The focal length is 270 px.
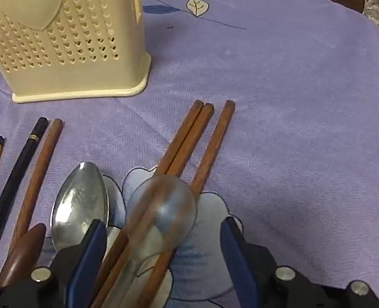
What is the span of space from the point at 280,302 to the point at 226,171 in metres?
0.101

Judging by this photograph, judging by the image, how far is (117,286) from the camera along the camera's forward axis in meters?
0.118

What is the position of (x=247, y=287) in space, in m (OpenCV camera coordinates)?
(0.019, 0.042, 0.076)

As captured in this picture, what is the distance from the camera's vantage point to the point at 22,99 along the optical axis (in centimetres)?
20.6

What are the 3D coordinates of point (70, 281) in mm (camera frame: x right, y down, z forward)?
(-35, 39, 68)

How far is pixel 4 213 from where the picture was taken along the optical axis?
5.52 inches

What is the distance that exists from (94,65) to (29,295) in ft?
0.555

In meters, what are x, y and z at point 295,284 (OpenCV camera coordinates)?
(0.033, 0.039, 0.069)

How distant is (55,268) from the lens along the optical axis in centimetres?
7.3

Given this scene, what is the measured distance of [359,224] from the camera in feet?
0.427

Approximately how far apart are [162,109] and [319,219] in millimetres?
132

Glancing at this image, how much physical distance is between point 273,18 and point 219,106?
0.181 metres

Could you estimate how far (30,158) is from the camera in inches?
6.66

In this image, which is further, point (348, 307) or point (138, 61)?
point (138, 61)

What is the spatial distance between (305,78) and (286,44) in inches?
2.31

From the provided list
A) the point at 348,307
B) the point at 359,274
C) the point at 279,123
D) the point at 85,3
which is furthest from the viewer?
the point at 279,123

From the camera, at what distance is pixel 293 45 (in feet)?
0.808

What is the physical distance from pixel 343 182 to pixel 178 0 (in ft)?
1.020

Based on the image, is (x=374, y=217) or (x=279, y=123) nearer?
(x=374, y=217)

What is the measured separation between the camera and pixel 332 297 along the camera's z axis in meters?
0.067

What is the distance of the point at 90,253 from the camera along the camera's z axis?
0.285ft

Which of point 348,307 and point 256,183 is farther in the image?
point 256,183

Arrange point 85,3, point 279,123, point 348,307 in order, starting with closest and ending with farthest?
point 348,307 < point 85,3 < point 279,123
